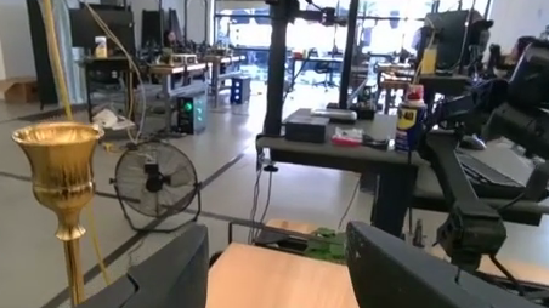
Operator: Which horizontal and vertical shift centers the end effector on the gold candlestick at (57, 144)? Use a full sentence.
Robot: To center the gold candlestick at (57, 144) on the tool axis, the gripper moves 77 millimeters to the left and 14 millimeters up.
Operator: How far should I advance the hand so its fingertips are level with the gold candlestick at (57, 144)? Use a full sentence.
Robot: Along where the gripper points, the separation between its tips and the gold candlestick at (57, 144) is 43 millimeters.
